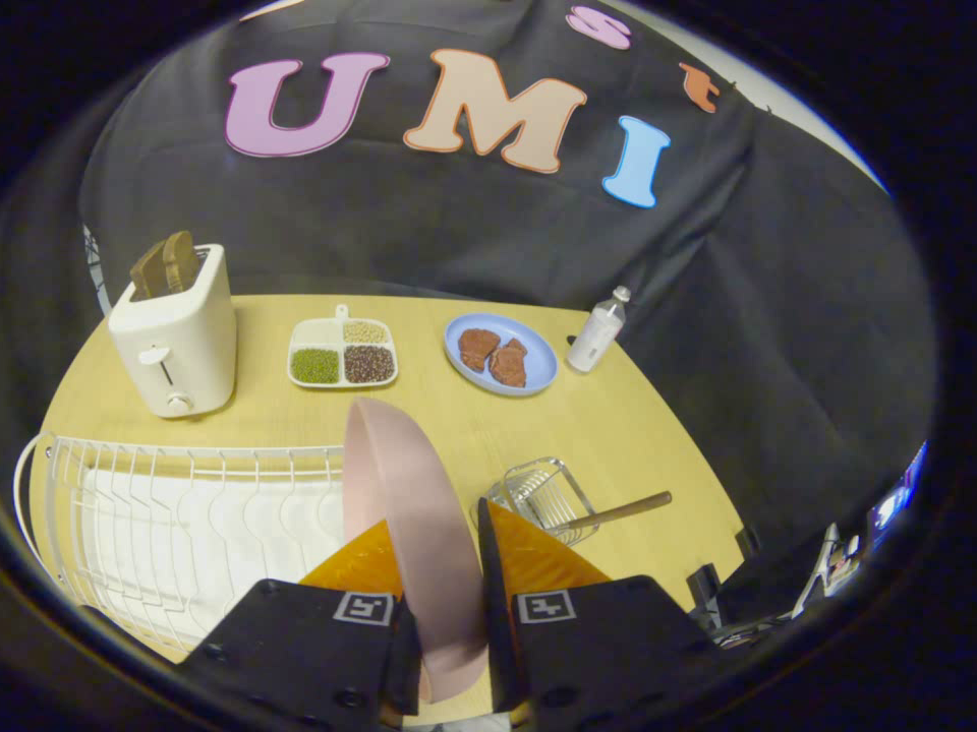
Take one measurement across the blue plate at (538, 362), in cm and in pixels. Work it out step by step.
True size ≈ 22.0 cm
Edge pixels: (447, 328), (552, 380)
Size in pixels = √((552 - 447)² + (380 - 328)²) = 117 px
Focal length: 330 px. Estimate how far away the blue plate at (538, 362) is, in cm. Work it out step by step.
Distance from the camera = focal length × true size / size in pixels = 330 × 22.0 / 117 = 62.1 cm
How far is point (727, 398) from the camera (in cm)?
86.1
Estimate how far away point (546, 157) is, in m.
0.608
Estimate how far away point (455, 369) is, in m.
0.548
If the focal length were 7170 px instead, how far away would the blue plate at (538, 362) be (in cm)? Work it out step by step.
Distance from the camera = focal length × true size / size in pixels = 7170 × 22.0 / 117 = 1348.2 cm
